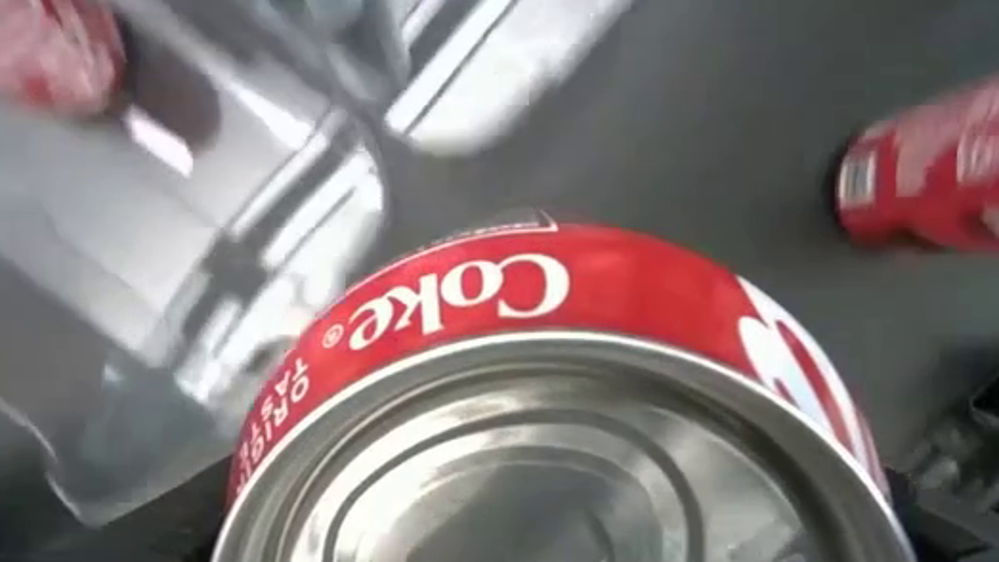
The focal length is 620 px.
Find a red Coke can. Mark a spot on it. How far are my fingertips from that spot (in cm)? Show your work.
Where the fingertips would meet: pixel (530, 442), depth: about 11.0 cm
Red Coke can: pixel (489, 346), depth: about 6.0 cm
Ahead = object depth - fingertip depth = 6.0 - 11.0 = -5.0 cm
Right of the fingertips: about -0.8 cm
Down from the fingertips: about -1.8 cm
Distance = sqrt(ahead^2 + right^2 + down^2) = sqrt((-5.0)^2 + (-0.8)^2 + (-1.8)^2) = 5.4 cm
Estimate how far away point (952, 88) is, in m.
0.29
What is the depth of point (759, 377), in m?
0.06
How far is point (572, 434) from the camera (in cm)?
6.7
